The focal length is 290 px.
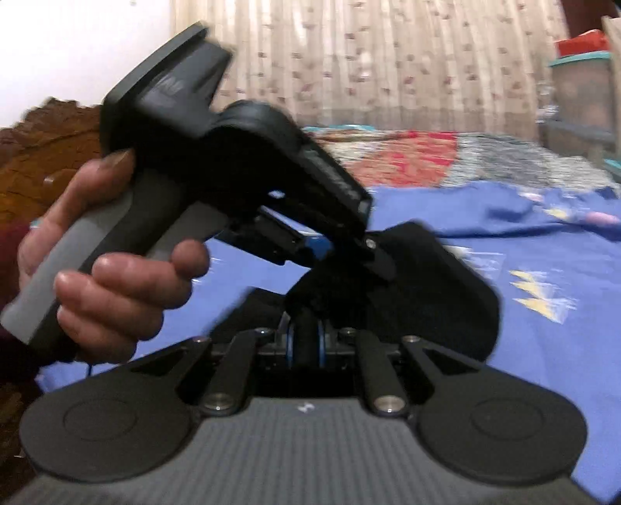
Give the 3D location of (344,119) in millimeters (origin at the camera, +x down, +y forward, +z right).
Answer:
(-648, 1325, 197)

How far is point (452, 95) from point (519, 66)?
41.0 cm

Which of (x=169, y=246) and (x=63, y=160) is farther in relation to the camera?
(x=63, y=160)

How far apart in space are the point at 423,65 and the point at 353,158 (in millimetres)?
756

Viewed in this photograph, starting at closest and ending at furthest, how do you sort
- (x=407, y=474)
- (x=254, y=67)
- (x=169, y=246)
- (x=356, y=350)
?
1. (x=407, y=474)
2. (x=356, y=350)
3. (x=169, y=246)
4. (x=254, y=67)

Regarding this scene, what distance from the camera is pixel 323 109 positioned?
51.94 inches

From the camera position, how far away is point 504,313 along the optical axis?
0.319 metres

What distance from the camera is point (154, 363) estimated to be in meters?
0.070

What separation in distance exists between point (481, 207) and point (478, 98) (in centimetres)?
93.1

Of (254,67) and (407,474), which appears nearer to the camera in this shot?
(407,474)

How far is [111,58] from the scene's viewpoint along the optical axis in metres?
1.079

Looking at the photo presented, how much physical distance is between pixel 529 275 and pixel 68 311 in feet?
1.805

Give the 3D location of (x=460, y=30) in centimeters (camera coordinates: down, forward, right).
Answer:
(-101.9, 90.0, 72.6)

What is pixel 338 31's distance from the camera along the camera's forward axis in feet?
3.618

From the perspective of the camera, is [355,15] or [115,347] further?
[355,15]

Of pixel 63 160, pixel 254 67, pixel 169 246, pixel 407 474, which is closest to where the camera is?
pixel 407 474

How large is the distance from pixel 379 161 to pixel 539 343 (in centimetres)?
63.8

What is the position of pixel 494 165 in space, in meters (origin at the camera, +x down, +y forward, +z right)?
(-0.243, 0.675, 0.547)

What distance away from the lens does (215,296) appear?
484mm

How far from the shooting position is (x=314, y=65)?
1.220 meters

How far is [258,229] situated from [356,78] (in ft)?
4.440

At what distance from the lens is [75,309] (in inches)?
3.53

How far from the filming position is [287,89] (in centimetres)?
131.9
